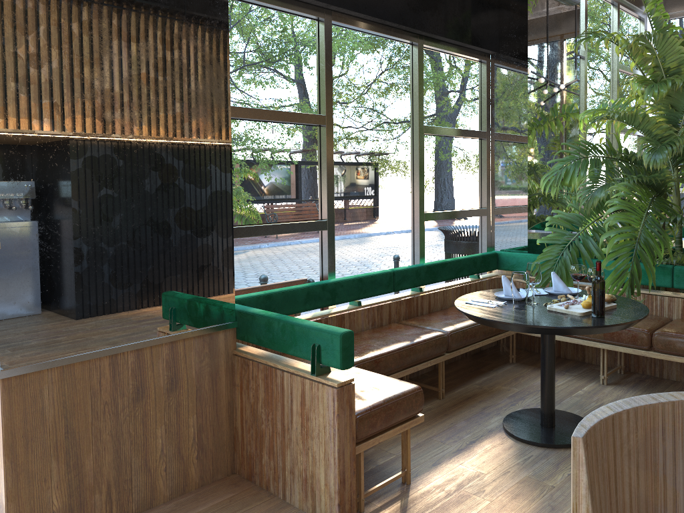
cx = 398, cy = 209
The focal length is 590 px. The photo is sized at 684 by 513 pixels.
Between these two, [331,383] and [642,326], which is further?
[642,326]

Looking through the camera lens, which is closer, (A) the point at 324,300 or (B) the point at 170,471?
(B) the point at 170,471

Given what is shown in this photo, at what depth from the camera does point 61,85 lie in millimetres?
2388

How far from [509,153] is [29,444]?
411 cm

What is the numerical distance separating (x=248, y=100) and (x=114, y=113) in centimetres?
109

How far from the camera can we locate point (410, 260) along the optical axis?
4719 millimetres

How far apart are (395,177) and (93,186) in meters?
2.43

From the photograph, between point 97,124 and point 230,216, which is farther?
point 230,216

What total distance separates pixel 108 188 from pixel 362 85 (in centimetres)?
215

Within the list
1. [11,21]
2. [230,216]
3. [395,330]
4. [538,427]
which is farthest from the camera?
[395,330]

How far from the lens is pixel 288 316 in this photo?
282cm

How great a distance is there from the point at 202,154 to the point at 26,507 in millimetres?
1614

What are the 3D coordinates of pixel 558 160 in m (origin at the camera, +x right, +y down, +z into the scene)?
(1.37, -0.42, 5.09)

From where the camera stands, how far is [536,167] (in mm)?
5308

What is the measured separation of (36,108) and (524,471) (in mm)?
2778

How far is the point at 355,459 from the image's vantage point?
2.58 meters

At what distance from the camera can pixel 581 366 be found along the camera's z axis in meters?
4.70

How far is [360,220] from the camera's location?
14.1 feet

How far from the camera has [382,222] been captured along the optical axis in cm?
446

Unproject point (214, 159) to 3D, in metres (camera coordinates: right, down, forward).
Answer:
(-0.91, -0.24, 2.91)

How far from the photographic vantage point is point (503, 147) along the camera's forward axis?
535 cm

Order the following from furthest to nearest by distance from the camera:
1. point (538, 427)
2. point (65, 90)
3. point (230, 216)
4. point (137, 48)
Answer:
point (538, 427)
point (230, 216)
point (137, 48)
point (65, 90)

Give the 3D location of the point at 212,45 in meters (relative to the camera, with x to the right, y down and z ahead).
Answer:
(-0.91, -0.79, 2.88)
